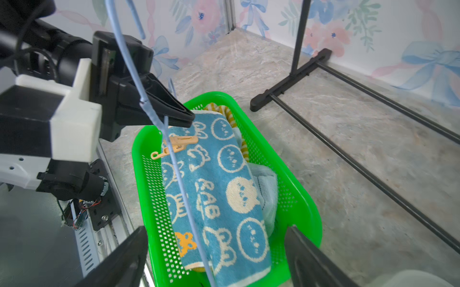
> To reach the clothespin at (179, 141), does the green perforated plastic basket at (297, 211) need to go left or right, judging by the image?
left
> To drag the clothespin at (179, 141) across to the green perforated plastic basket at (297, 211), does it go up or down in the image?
down
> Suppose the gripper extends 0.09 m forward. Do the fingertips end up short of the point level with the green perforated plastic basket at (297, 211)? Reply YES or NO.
YES
